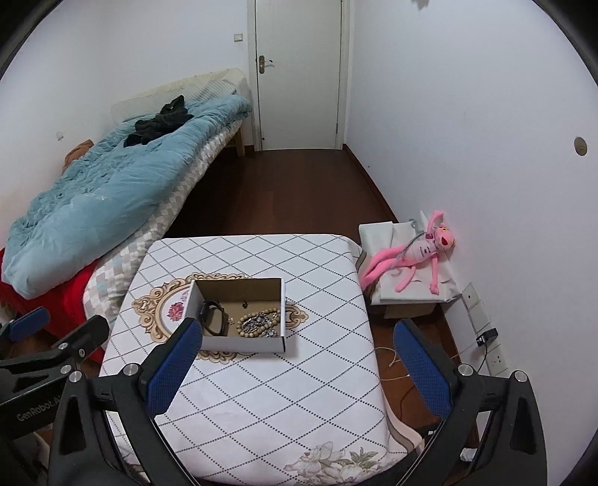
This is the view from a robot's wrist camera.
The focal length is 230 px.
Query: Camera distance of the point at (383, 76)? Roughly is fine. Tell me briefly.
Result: Looks like 1070 mm.
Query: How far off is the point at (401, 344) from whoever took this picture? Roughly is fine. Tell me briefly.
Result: It's about 95 mm away.
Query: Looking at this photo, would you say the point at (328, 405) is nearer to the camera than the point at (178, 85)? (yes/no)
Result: yes
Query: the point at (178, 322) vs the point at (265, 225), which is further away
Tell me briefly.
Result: I think the point at (265, 225).
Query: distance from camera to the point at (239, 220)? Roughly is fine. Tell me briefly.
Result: It's about 1395 mm away.
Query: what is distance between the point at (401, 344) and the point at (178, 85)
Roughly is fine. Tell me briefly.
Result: About 2481 mm, straight-line.
